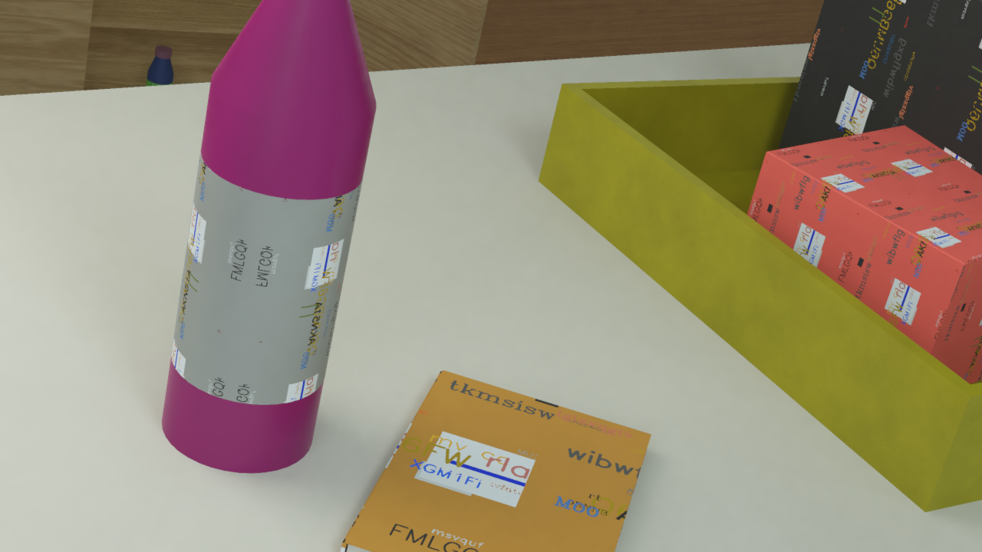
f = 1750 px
For this image, determine the depth of the box @ (887, 231).
=> 103.9 cm.
How much distance lies between pixel (625, 443) and the box @ (887, 231), point to point?
=> 22.8 cm.
I'd like the distance from the camera to pixel (317, 526).
=> 82.7 cm.
I want to know how far pixel (751, 168) is from pixel (680, 46).
=> 295.7 cm.
Guess how far pixel (625, 443) is from the lens.
=> 92.9 cm.
depth of pixel (298, 146)
=> 77.3 cm.
Depth to pixel (413, 249), please.
=> 110.2 cm.
Of pixel (751, 168) and pixel (781, 193), which is a longer way from the camera?
=> Pixel (751, 168).
